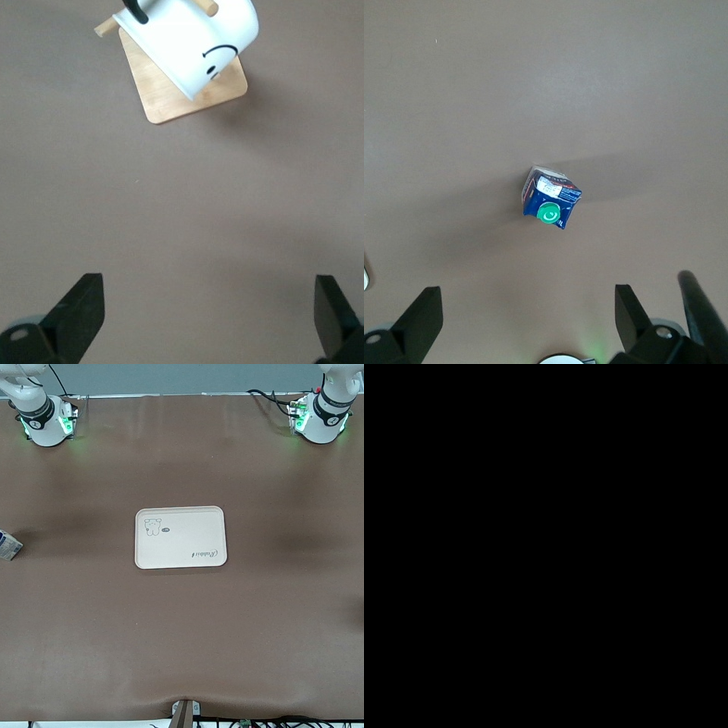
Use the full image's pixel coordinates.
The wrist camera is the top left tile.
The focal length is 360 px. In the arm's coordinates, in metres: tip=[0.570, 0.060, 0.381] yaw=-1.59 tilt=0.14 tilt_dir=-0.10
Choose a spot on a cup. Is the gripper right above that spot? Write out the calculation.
Cup: pixel (193, 31)
Spot straight below the gripper: (223, 213)
Gap right in the image: about -0.015 m
Gap up in the image: about 0.163 m
Image right, in the arm's axes = (cos(yaw), sin(yaw)) = (cos(-1.59), sin(-1.59)) = (-0.019, -1.000)
Image up, in the arm's axes = (-sin(yaw), cos(yaw)) = (1.000, -0.019)
Move = gap right * image right + gap up * image up = -0.015 * (-0.019, -1.000) + 0.163 * (1.000, -0.019) = (0.163, 0.012) m
Goal = tip + move = (0.570, 0.060) + (0.163, 0.012) = (0.733, 0.072) m
Distance to move = sqrt(0.163^2 + 0.012^2) = 0.163 m
Lined up (within 0.02 m)? 0.163 >= 0.02, so no
